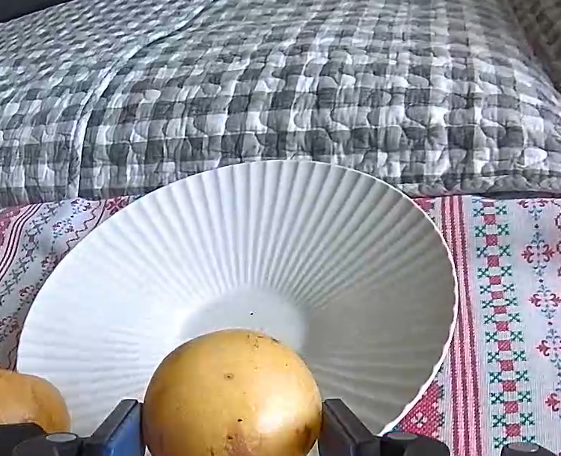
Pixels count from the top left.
Please report the distance between the lens and the checked quilt @ (235, 74). No need to be exact.
=> Roughly 41 centimeters.
the camera and the surface at (119, 114) less than 90 centimeters apart? Yes or no?
=> Yes
Does the surface at (500, 421) sit beyond the 9.5 centimeters mark from the camera? Yes or no?
=> Yes
Out of the surface at (532, 398) and the surface at (185, 42), which is closer in?
=> I'd say the surface at (532, 398).
How distant is the surface at (407, 164) from the checked quilt @ (235, 74)? No need to be exact.
=> 15 centimeters
For this image, determine the depth of the surface at (151, 75). No need to be exact.
=> I'd say 44 centimeters.
Can you tell how far the surface at (407, 164) is from the camera? No need to be exact.
=> Maybe 33 centimeters.
